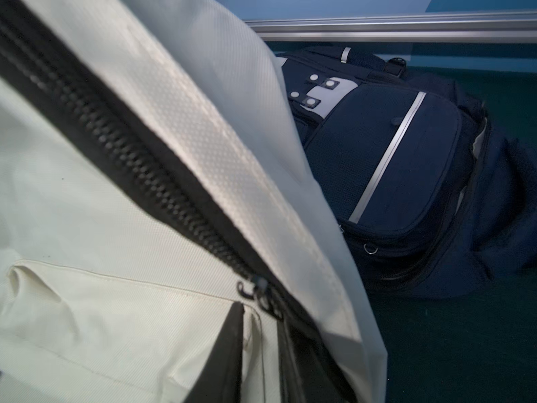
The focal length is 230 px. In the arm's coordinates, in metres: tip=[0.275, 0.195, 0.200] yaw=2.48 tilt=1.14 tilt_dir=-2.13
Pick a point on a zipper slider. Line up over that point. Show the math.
Zipper slider: at (256, 293)
Spot straight below the gripper: (256, 322)
Gap right in the image ≈ 0.006 m
Gap up in the image ≈ 0.004 m
Image right, in the arm's axes = (cos(yaw), sin(yaw)) = (cos(2.48), sin(2.48)) = (-0.789, 0.614)
Image up, in the arm's axes = (-sin(yaw), cos(yaw)) = (-0.614, -0.789)
Move = gap right × image right + gap up × image up = 0.006 × (-0.789, 0.614) + 0.004 × (-0.614, -0.789) = (-0.007, 0.001) m
Goal = tip + move = (0.275, 0.195) + (-0.007, 0.001) = (0.268, 0.196) m
Distance to move = √((-0.007)² + 0.001²) = 0.007 m
Lined up to begin with (within 0.02 m)? 0.007 < 0.02, so yes
